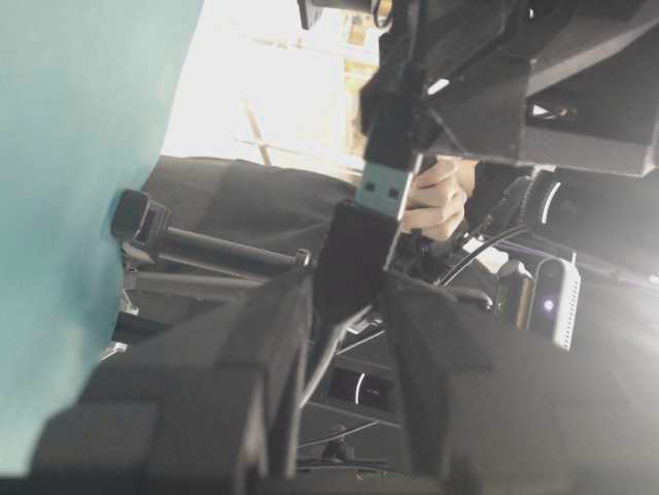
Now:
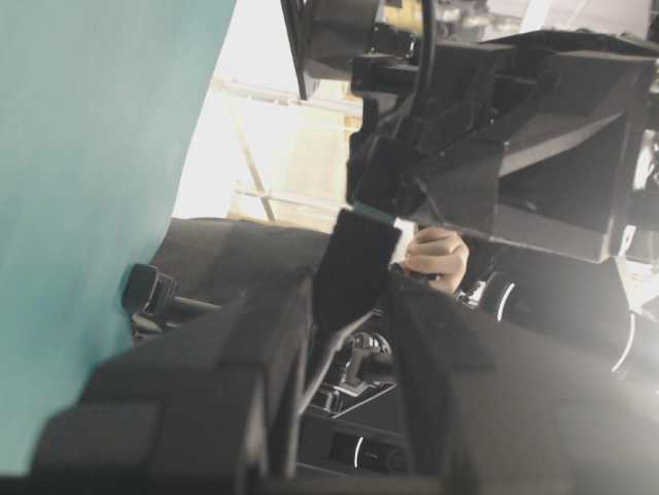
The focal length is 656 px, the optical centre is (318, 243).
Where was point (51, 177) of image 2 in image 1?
[29, 86]
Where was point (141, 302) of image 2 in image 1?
[131, 230]
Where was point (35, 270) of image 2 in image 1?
[13, 188]
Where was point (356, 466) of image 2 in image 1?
[357, 403]
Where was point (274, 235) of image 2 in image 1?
[272, 175]
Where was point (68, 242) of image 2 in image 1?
[49, 161]
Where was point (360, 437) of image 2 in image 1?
[362, 373]
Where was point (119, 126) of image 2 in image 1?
[105, 35]
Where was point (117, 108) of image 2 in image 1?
[102, 15]
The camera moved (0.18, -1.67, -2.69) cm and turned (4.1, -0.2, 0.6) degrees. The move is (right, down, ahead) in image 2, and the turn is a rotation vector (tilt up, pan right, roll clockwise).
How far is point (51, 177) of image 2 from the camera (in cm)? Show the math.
Match in image 1: (29, 86)
Lens distortion: small
Corrected for the turn = (29, 86) rotated by (-4.1, 0.2, -0.6) degrees = (34, 138)
Shift in y = 138 - 177 = -39 px
Pixels from centre = 138 - 243 = -105 px
Depth = (focal length * move down - pixels from centre * move ahead) / shift = (656 * (-1.67) - (-105) * (-2.69)) / (-39) = (-1095.52 - 282.45) / (-39) = -1377.97 / (-39) = 35.3 cm
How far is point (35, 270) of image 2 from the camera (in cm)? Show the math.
Match in image 1: (13, 188)
Lens distortion: small
Corrected for the turn = (13, 188) rotated by (-4.1, 0.2, -0.6) degrees = (16, 238)
Shift in y = 238 - 270 = -32 px
Pixels from centre = 238 - 243 = -5 px
Depth = (focal length * move down - pixels from centre * move ahead) / shift = (656 * (-1.67) - (-5) * (-2.69)) / (-32) = (-1095.52 - 13.45) / (-32) = -1108.97 / (-32) = 34.7 cm
